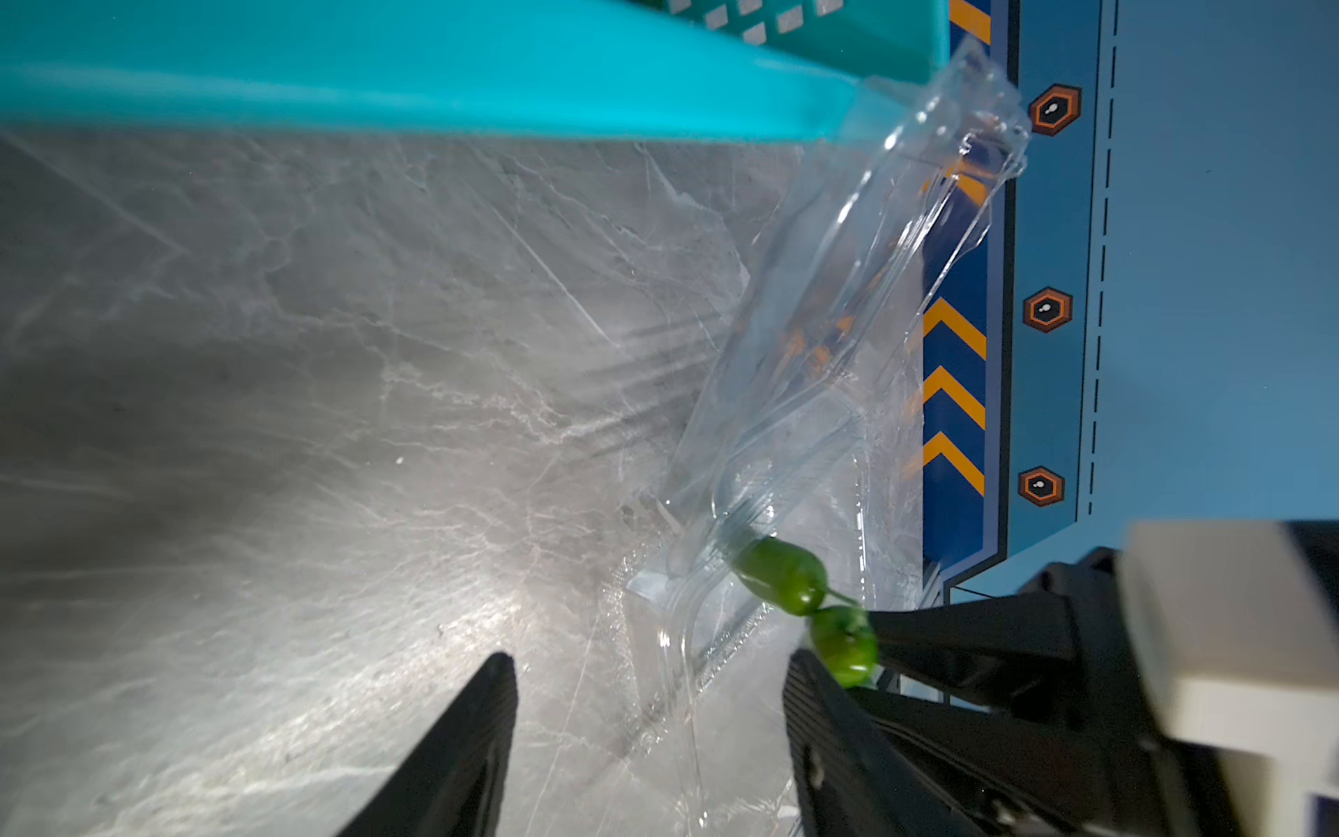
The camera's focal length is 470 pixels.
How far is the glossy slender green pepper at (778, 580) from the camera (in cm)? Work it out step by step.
Physical size ≈ 2.4 cm
Edge pixels: (768, 602), (796, 546)
Size in the image = sqrt((796 - 768)^2 + (602 - 546)^2) = 63 px
Distance from the camera = focal length * physical size / size in the image = 470 * 2.4 / 63 = 17.9 cm
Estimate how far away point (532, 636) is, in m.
0.172
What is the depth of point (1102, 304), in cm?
49.9
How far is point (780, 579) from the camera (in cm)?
18.9
